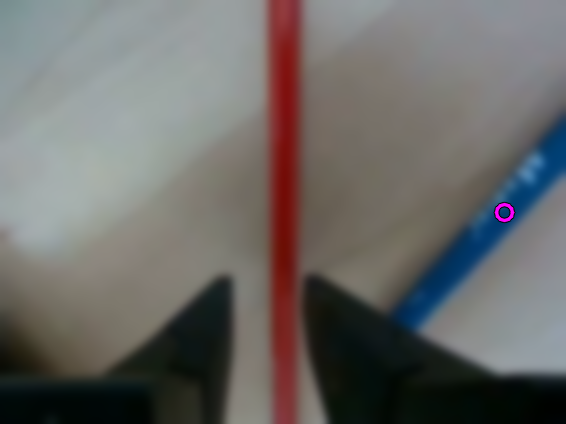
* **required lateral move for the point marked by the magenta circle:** Right.
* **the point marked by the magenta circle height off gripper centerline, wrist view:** 26 mm up.
